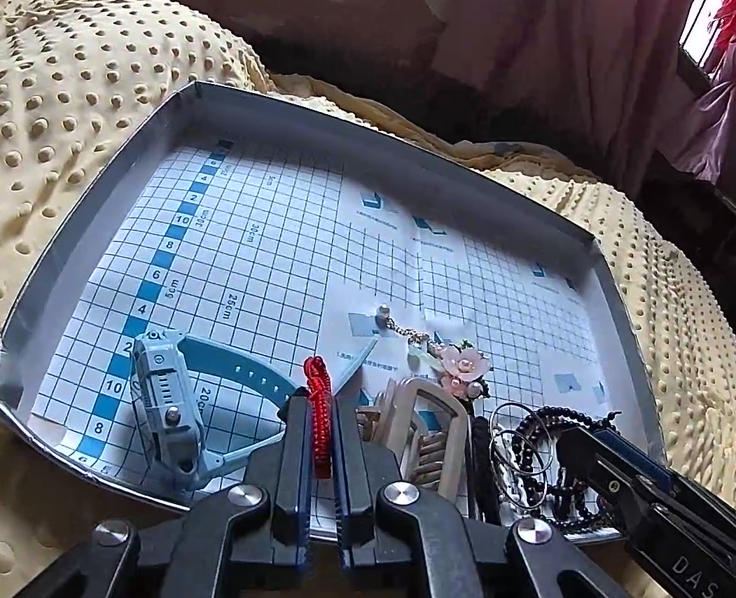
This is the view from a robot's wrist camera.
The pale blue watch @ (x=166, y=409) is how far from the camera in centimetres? 12.0 cm
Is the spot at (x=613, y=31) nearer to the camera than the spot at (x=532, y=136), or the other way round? The spot at (x=613, y=31)
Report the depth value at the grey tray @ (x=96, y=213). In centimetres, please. 17.3 cm
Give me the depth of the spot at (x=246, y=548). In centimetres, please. 6.3 cm
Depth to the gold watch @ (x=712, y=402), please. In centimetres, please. The camera can't see the gold watch from here.
